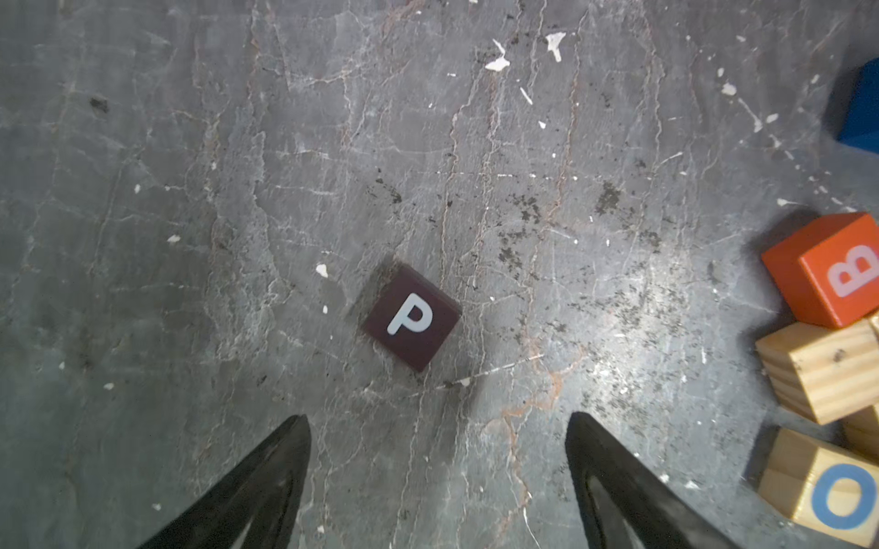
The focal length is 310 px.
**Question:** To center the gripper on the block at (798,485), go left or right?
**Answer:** right

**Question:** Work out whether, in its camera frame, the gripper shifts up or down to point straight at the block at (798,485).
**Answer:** down

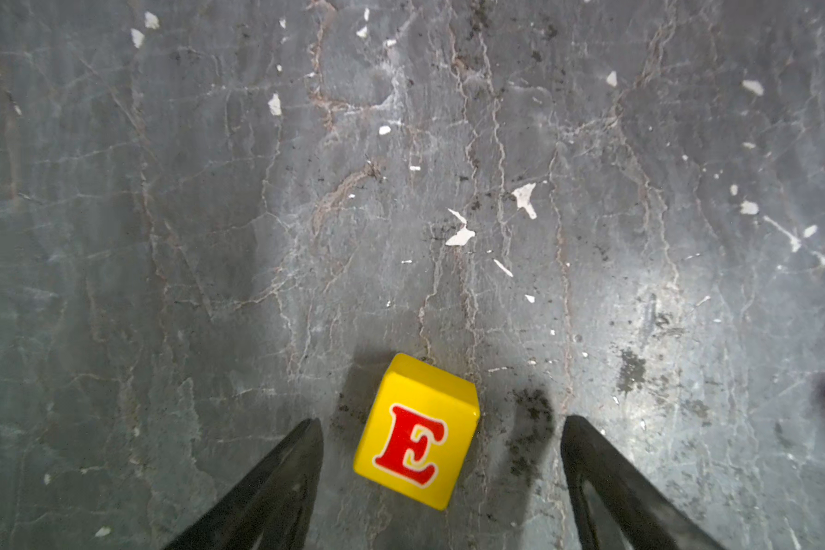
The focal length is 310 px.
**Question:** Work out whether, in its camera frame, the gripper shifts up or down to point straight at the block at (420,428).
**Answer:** up

